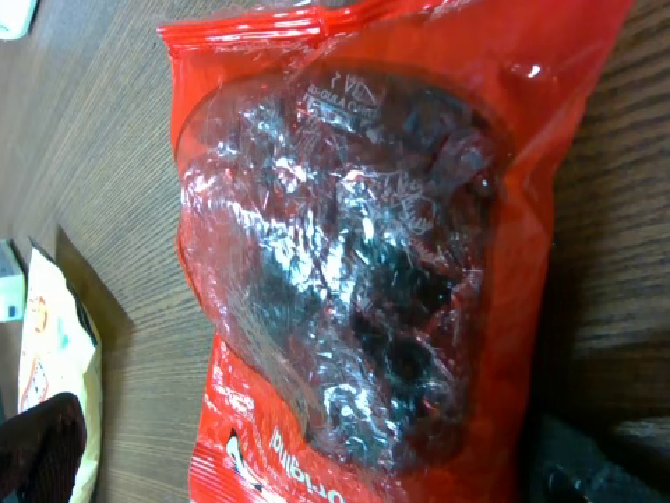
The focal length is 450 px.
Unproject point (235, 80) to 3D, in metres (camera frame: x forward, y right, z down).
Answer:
(0.099, -0.022, -0.038)

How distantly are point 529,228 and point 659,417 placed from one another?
42 mm

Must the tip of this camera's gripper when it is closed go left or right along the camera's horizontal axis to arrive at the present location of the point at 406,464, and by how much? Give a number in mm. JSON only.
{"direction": "right", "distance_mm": 19}

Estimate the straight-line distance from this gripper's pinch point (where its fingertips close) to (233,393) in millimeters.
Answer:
43

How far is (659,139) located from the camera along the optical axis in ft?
0.254

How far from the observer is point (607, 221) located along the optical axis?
0.084 metres

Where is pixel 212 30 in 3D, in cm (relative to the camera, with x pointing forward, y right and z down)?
(11.0, -3.1, -5.5)

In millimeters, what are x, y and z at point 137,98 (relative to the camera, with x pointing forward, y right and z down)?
(206, -93, -72)

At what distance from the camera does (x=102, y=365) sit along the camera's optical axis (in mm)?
281

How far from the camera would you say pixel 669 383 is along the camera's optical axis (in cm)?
8.1

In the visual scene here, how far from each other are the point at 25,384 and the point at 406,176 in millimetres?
372

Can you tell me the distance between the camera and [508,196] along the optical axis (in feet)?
0.234

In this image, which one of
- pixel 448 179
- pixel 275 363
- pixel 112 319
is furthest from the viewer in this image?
pixel 112 319

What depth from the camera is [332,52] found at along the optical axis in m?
0.081

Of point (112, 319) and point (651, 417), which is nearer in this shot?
point (651, 417)

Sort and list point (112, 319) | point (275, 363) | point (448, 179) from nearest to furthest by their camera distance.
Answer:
point (448, 179)
point (275, 363)
point (112, 319)

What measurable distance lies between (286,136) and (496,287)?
0.044m

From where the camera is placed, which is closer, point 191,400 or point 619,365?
point 619,365

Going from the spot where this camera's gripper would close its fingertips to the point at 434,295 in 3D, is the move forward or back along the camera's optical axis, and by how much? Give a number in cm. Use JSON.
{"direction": "back", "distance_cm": 2.2}

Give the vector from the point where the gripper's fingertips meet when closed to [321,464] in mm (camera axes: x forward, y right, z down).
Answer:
(7, 4, 13)

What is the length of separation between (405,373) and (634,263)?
45mm

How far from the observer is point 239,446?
0.430 feet

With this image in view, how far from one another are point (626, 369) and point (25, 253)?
17.97 inches

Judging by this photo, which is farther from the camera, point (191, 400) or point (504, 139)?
point (191, 400)

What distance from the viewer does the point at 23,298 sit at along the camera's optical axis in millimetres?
406

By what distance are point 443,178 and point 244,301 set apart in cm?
4.6

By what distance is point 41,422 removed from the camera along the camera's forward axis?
0.249ft
